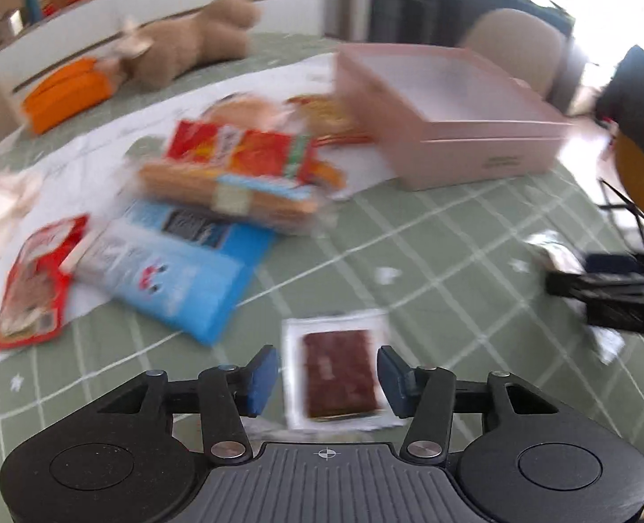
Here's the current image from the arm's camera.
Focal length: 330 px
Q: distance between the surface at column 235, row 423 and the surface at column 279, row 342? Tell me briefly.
Roughly 12.0 centimetres.
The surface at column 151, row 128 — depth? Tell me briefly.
Its depth is about 33.2 centimetres.
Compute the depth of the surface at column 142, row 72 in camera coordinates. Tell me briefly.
The depth is 37.4 centimetres.
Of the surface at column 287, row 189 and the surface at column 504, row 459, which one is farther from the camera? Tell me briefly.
I'd go with the surface at column 287, row 189.
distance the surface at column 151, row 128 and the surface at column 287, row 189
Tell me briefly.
Looks like 23.6 centimetres.
